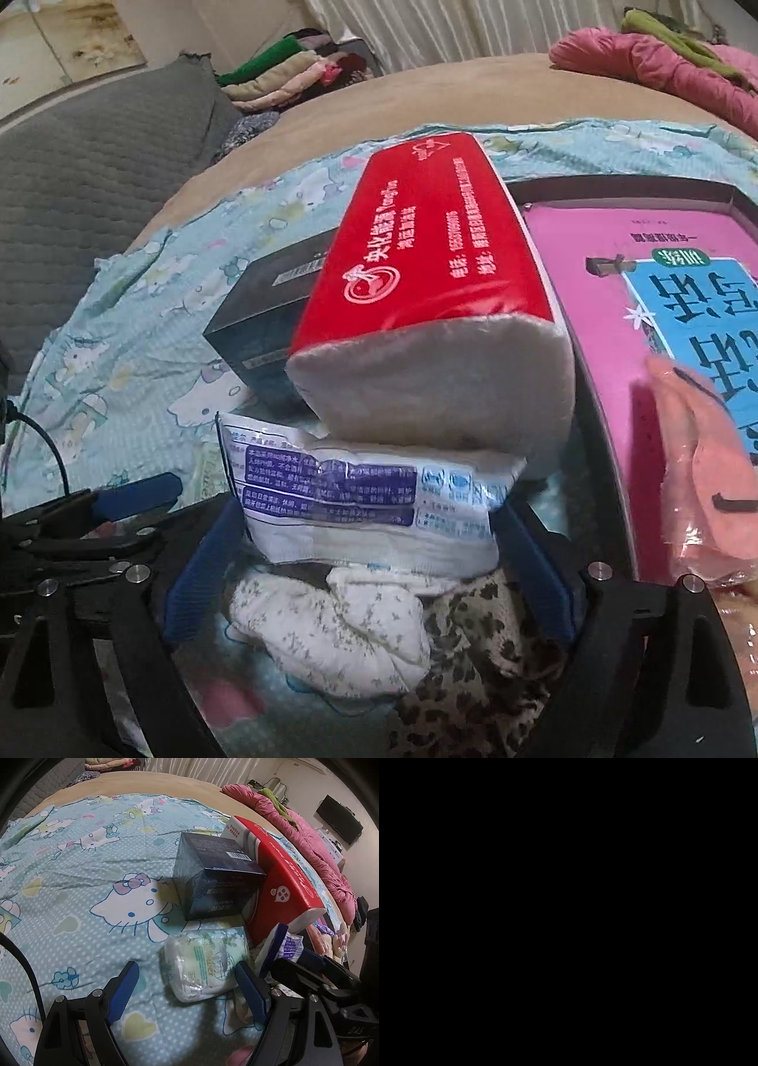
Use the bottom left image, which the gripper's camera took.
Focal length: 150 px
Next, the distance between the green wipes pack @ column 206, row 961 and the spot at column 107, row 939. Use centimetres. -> About 8.6 cm apart.
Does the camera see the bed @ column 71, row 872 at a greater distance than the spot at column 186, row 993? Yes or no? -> yes
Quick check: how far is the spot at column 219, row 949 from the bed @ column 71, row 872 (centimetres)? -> Roughly 19.0 cm.
